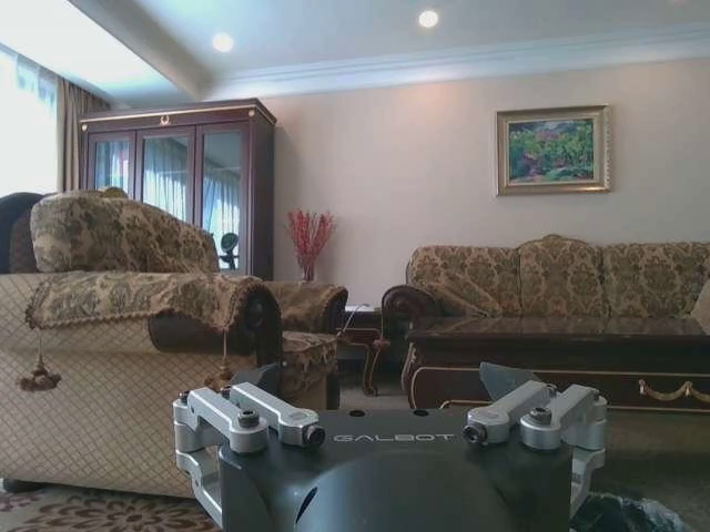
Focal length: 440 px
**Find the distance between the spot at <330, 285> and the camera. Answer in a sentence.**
The camera is 6.8 feet from the spot at <330, 285>.

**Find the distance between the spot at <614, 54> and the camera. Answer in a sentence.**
The camera is 10.5 feet from the spot at <614, 54>.

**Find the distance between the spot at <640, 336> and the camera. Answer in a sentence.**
The camera is 3.7 feet from the spot at <640, 336>.

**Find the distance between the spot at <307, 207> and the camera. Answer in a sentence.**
The camera is 11.8 feet from the spot at <307, 207>.

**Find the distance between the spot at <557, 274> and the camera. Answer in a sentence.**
The camera is 9.5 feet from the spot at <557, 274>.

